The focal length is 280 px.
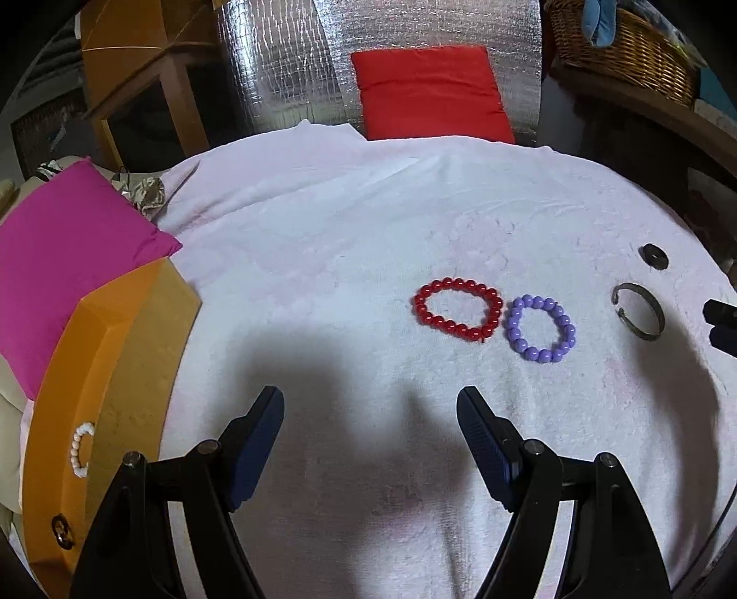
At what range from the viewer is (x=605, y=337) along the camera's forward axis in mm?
161

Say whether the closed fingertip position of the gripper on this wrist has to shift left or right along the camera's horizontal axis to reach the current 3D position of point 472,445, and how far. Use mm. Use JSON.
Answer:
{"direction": "right", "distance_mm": 40}

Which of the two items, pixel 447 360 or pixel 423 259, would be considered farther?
pixel 423 259

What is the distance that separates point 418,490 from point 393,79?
2.782 ft

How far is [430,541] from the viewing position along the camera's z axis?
108mm

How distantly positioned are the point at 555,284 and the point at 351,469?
0.692 ft

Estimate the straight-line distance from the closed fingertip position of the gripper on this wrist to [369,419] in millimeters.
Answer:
39

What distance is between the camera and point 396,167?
40.9 centimetres

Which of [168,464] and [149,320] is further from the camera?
[149,320]

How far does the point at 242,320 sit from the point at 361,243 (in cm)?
13.4

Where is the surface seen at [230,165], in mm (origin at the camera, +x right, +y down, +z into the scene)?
(-257, -283, 429)

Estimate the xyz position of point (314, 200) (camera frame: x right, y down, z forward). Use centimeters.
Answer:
(-7.4, -16.2, 36.9)

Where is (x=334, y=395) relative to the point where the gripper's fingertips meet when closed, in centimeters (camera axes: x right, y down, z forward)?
(-2.1, 1.5, 4.2)

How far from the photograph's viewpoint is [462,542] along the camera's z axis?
104mm

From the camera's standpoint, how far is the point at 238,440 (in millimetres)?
76

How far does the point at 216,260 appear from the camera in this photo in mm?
304

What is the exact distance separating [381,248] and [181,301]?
0.19 metres

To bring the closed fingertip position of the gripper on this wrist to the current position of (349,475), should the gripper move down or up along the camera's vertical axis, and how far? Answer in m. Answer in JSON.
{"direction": "down", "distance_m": 0.053}

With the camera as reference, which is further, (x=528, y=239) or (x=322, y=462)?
(x=528, y=239)

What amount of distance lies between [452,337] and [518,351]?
0.05m

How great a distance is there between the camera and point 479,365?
171 mm

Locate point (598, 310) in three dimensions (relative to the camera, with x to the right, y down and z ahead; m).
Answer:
(0.191, -0.005, 0.177)

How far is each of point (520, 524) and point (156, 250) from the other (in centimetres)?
49.9

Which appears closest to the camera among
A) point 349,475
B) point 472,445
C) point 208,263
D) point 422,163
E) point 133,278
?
point 472,445

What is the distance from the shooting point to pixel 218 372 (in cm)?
19.5

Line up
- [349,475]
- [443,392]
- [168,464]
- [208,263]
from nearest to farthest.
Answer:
[168,464], [349,475], [443,392], [208,263]

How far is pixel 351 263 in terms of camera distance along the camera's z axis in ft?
0.83
